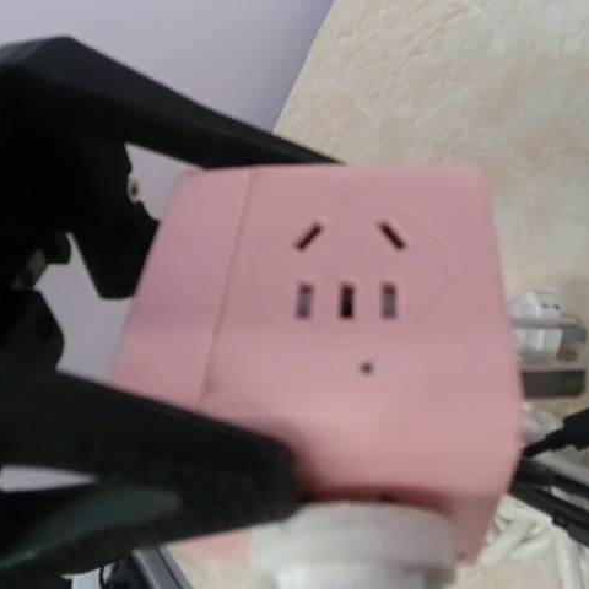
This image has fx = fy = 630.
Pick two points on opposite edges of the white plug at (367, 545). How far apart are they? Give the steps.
Real size ≈ 3.0 cm
Edge pixels: (249, 545), (454, 545)
Size in pixels = 454 - 249 = 205 px
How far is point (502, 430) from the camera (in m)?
0.077
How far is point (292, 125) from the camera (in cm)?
59.6
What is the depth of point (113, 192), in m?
0.146
